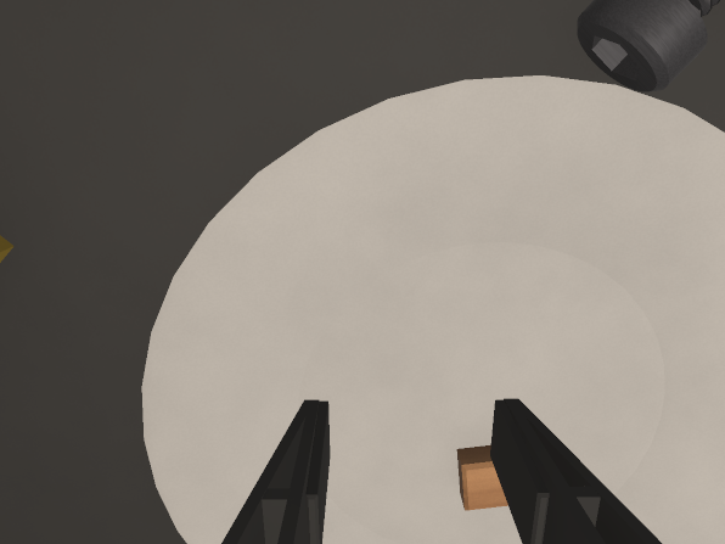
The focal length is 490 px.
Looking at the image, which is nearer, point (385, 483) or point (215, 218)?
point (215, 218)

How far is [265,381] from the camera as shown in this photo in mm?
176

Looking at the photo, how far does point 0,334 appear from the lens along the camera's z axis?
6.97 inches

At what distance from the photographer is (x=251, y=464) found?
0.612 feet

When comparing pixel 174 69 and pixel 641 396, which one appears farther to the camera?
pixel 641 396

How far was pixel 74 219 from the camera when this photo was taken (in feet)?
0.535

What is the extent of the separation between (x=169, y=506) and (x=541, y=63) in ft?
0.659

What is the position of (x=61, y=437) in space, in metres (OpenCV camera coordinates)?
(-0.118, 0.065, 0.193)

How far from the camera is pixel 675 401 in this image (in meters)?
0.186

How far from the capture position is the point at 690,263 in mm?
161

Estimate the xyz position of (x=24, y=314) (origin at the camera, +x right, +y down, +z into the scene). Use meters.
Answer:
(-0.120, 0.015, 0.175)

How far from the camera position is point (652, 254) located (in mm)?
161

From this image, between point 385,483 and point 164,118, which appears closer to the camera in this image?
point 164,118

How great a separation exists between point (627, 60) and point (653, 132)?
0.073 ft

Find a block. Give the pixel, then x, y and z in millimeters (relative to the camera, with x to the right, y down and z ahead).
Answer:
[478, 480], at (44, 79, 184)

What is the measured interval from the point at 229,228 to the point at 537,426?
101 mm

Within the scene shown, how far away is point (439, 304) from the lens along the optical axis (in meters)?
0.172

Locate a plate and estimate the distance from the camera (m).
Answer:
(467, 307), 0.172 m

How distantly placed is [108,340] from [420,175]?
0.416 feet
